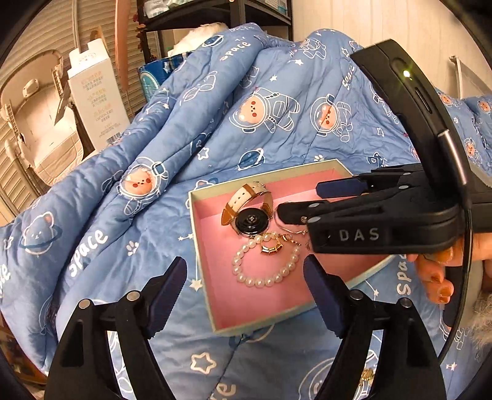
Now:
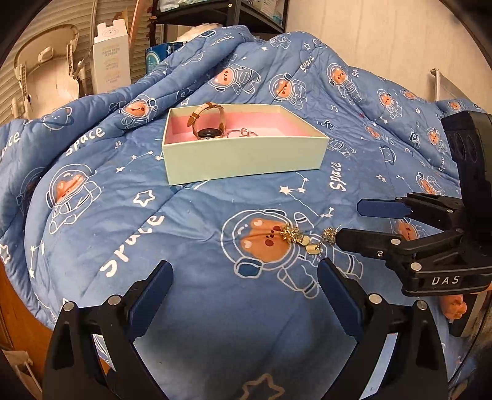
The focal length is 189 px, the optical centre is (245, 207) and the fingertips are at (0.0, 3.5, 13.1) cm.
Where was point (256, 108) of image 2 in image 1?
[306, 170]
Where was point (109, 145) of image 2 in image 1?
[119, 254]
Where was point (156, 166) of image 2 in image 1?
[197, 304]
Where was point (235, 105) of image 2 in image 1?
[281, 172]
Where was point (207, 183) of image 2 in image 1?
[272, 332]
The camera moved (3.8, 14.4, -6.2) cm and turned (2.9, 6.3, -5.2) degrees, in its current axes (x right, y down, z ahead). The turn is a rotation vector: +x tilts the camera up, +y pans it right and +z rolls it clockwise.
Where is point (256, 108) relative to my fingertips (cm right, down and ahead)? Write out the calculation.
In image 1: (306, 170)
Lens distortion: too large to triangulate
Estimated depth ≈ 29.9 cm
Right of the camera ≈ 1.9 cm
Down from the camera ≈ -17.4 cm
Offset = (right, down, depth) - fingertips = (1.9, -17.4, 29.9) - (0.0, 3.5, 13.1) = (1.9, -20.9, 16.8) cm
Would closing now pinch that exact spot? no
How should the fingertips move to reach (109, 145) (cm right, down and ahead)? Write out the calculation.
In image 1: (119, 254)
Lens distortion: too large to triangulate
Estimated depth ≈ 22.2 cm
Right of the camera ≈ -20.9 cm
Down from the camera ≈ -9.5 cm
Offset = (right, down, depth) - fingertips = (-20.9, -9.5, 22.2) - (0.0, 3.5, 13.1) = (-20.9, -13.0, 9.1) cm
Would closing now pinch that exact spot? no
